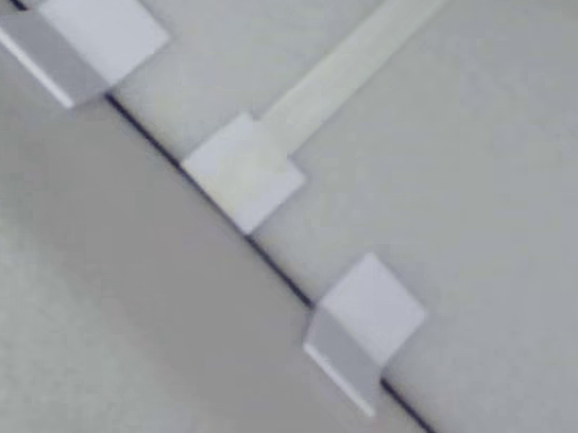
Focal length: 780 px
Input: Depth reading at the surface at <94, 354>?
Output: Approx. 45 centimeters.
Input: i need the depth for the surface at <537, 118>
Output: Approx. 64 centimeters.
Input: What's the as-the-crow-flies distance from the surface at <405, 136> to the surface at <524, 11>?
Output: Approx. 16 centimeters.
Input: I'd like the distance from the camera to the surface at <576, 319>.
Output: Approx. 64 centimeters.
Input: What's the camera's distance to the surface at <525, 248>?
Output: Approx. 63 centimeters.
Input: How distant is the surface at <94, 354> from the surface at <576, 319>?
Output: Approx. 39 centimeters.
